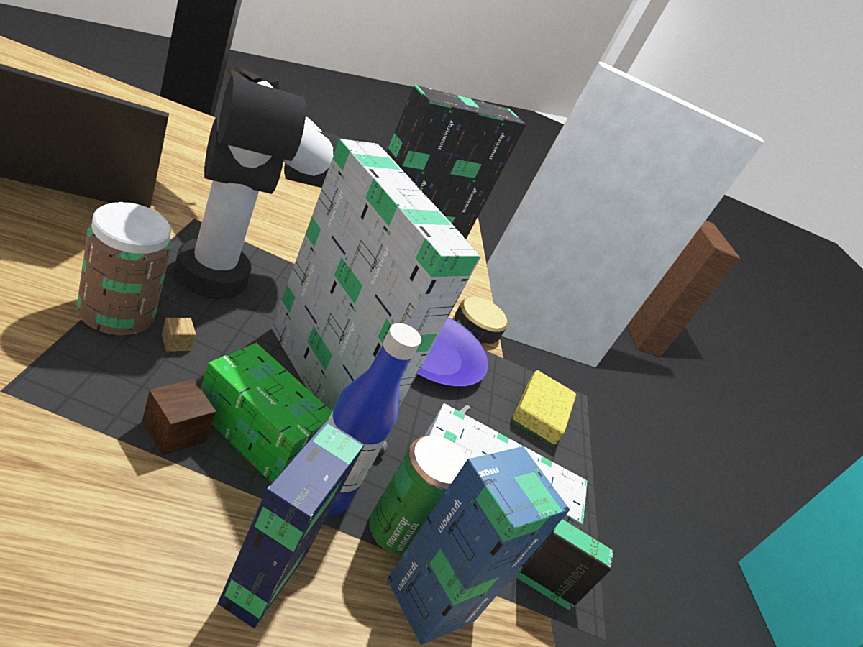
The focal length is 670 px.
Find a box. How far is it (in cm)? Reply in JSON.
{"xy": [288, 522], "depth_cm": 50.0}
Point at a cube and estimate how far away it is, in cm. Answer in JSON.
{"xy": [178, 334], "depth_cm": 77.2}
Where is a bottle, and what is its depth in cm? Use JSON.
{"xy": [373, 405], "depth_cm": 61.6}
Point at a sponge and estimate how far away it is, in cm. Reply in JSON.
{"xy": [544, 409], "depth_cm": 94.3}
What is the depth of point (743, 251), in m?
4.618
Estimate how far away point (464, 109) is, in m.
0.973
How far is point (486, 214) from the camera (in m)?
3.274
